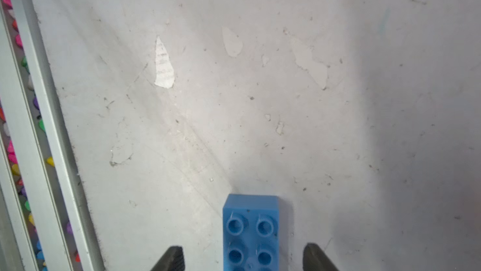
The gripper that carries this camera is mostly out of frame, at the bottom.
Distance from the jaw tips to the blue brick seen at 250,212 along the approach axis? roughly 0.029m
